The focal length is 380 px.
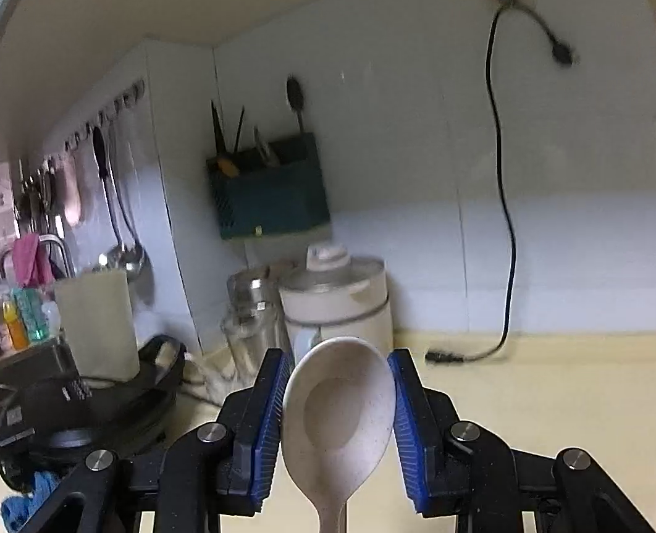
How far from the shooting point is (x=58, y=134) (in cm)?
83.8

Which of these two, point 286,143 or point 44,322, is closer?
point 286,143

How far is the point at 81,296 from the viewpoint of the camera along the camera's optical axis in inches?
18.23

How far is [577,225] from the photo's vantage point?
18.30 inches

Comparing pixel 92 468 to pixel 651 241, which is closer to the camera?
pixel 92 468

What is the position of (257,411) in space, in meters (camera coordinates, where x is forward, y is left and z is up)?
(0.088, 0.017, -0.036)

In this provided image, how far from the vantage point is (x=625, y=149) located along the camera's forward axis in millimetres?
395

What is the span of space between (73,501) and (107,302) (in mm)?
518

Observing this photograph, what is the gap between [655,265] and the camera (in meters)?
0.407

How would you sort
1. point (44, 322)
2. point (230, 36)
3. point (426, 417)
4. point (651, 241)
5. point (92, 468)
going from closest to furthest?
point (92, 468) → point (426, 417) → point (651, 241) → point (230, 36) → point (44, 322)

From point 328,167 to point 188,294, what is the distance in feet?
1.126

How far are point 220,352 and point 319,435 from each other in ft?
2.072

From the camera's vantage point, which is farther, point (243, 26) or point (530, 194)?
point (243, 26)

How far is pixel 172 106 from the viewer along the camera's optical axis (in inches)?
24.81

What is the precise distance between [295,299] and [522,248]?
0.345m

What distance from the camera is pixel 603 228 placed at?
443mm

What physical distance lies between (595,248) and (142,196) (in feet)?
2.568

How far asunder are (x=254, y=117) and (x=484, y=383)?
0.627m

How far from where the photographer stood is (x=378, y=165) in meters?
0.601

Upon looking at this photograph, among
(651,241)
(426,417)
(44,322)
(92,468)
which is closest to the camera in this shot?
(92,468)

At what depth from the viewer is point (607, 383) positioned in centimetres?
41.9

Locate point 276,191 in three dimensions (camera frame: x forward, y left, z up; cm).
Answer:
(62.2, 8.6, 12.4)

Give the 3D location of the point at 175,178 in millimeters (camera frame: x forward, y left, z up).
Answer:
(643, 278, 161)
